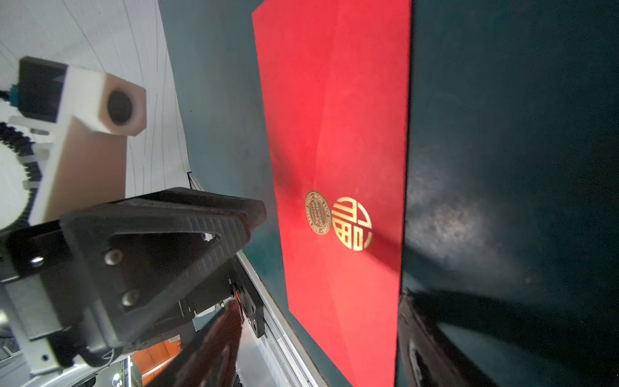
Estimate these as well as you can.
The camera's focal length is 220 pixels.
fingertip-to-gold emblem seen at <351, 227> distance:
1.6 inches
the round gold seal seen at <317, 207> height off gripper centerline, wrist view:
Up 0.8 inches
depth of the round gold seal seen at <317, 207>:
5.1 inches
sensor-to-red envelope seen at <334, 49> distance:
3.7 inches
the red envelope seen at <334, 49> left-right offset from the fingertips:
Right 0.3 inches
